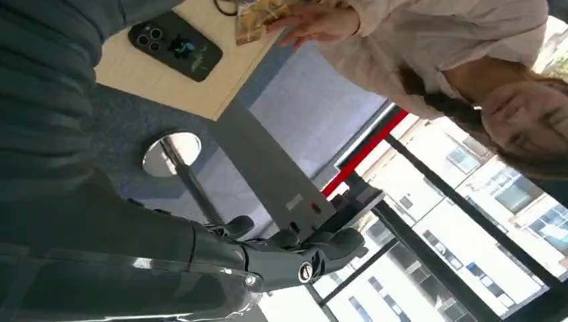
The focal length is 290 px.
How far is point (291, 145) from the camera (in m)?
2.466
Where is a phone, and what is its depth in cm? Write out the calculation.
Pixel: (164, 36)
Opposite edges: (162, 62), (189, 25)
Size in the image = √((189 − 162)² + (62 − 25)²) = 46 px
Real size ≈ 7.2 cm
Distance = focal length × real size ÷ size in the image = 290 × 7.2 ÷ 46 = 45.4 cm
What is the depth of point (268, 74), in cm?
171.4
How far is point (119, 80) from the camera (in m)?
0.454
